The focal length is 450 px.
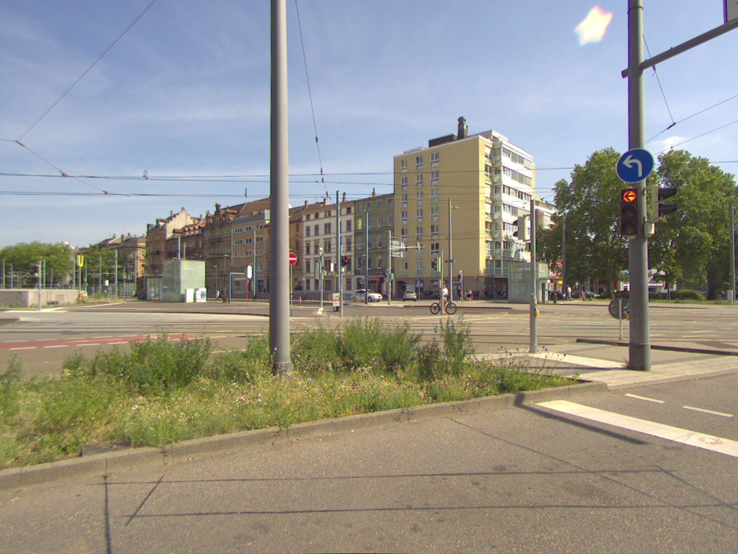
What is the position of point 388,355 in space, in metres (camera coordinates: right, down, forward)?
(0.31, 1.20, 7.22)

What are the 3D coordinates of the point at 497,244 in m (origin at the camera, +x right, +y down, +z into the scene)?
(19.24, -4.62, 68.57)

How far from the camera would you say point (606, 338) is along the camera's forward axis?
1240cm

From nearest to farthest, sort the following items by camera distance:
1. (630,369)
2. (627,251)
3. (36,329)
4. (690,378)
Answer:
(690,378), (630,369), (36,329), (627,251)

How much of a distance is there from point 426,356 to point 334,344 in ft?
5.29

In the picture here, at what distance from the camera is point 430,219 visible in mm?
70953

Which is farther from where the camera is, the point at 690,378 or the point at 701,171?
the point at 701,171

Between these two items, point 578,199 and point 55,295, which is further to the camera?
point 578,199

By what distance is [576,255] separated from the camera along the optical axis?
7070cm

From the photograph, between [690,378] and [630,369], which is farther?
[630,369]

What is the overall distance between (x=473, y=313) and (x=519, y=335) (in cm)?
1003

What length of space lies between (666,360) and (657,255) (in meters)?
62.3

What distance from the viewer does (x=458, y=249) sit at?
67.6 m

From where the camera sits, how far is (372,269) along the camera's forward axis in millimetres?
78682

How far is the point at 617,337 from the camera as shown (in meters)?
12.3

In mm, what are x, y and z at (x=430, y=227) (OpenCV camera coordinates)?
(9788, -7534, 72542)

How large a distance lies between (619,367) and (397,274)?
2644 inches

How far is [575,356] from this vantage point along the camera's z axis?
9549 millimetres

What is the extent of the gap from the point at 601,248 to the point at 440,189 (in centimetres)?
2385

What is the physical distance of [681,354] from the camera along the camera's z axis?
9762 millimetres

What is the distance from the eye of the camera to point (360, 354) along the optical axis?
734cm

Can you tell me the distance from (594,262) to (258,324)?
2637 inches

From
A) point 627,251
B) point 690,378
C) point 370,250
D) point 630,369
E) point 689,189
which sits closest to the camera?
point 690,378
